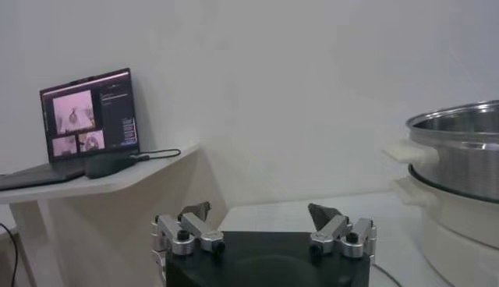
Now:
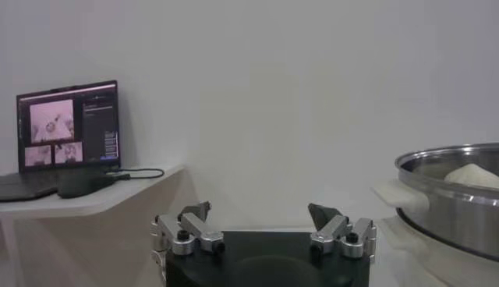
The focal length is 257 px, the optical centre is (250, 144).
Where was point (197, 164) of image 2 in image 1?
[212, 144]
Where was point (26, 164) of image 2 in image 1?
[55, 154]
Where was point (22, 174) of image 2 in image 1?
[52, 163]
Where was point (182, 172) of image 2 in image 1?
[198, 152]
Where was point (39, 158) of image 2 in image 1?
[66, 148]
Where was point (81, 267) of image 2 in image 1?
[113, 247]
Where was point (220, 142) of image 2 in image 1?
[233, 120]
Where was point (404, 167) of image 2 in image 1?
[415, 126]
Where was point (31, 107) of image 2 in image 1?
[54, 100]
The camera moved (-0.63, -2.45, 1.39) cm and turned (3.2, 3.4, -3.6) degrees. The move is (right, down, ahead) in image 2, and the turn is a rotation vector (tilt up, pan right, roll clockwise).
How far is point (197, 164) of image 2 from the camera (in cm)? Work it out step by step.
Same point in image 1: (212, 144)
Lens distortion: small
With the camera's turn undone = (212, 144) rotated by (-3.2, -3.4, 3.6) degrees = (196, 156)
Shift in y = 156 - 164 = -8 px, too small to triangulate
Estimated depth ≈ 73.2 cm
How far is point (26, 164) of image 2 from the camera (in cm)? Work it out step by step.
Same point in image 1: (55, 154)
Lens distortion: small
With the camera's turn undone = (55, 154) rotated by (-3.2, -3.4, 3.6) degrees = (29, 156)
Shift in y = 156 - 164 = -8 px, too small to triangulate
Estimated depth ≈ 77.4 cm
